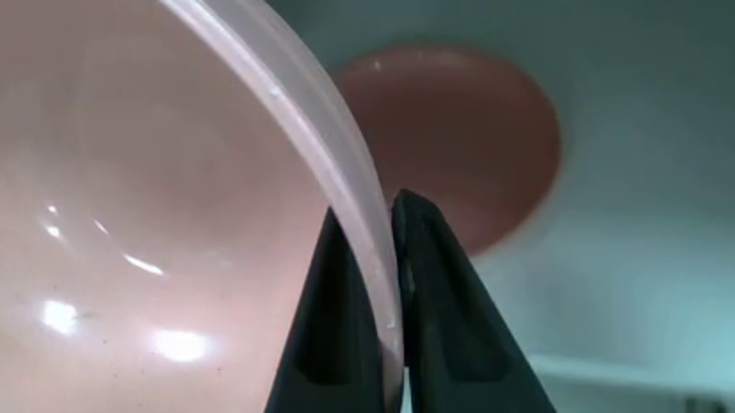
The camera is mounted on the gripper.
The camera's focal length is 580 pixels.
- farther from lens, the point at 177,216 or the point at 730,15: the point at 730,15
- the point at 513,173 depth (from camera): 31.0 centimeters
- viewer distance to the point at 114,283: 15.9 centimeters
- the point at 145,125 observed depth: 14.3 centimeters
